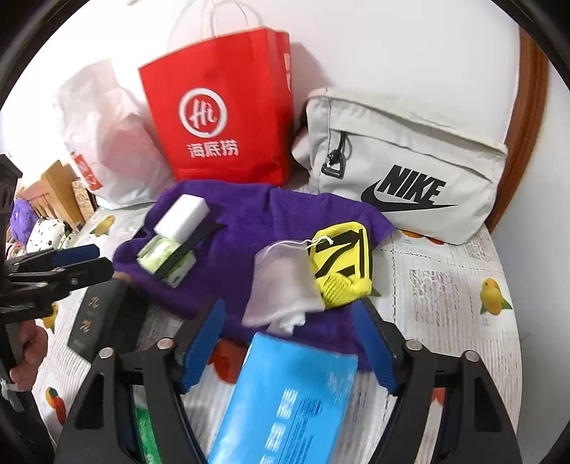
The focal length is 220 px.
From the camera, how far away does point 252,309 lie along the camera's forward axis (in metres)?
0.216

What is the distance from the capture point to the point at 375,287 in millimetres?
250

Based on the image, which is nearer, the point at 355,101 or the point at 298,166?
the point at 355,101

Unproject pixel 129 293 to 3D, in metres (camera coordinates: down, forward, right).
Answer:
(0.060, 0.202, -0.189)

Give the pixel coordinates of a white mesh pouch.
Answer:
(281, 282)

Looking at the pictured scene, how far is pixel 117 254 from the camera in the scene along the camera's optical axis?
0.254 metres

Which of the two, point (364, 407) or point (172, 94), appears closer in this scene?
point (364, 407)

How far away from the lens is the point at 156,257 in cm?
26.0

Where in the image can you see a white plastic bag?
[106, 136]

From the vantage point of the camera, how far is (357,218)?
0.284 meters

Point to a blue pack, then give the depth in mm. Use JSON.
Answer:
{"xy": [285, 399], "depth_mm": 129}

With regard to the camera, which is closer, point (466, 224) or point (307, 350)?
point (307, 350)

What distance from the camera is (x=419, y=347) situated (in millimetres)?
68

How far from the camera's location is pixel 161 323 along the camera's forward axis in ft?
0.750

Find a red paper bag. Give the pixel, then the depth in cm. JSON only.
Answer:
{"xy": [220, 113], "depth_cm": 27.2}

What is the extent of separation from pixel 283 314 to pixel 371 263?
100 mm

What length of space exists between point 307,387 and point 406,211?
0.252 m

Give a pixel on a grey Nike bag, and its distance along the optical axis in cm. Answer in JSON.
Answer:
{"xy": [402, 168], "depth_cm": 24.7}

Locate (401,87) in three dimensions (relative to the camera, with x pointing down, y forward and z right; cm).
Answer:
(-28.0, 28.5, 20.2)

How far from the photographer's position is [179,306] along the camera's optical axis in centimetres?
21.0

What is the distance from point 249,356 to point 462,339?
0.819ft

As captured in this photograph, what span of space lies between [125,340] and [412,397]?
277 mm

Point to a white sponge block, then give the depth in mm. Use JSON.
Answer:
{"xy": [181, 215], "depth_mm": 299}
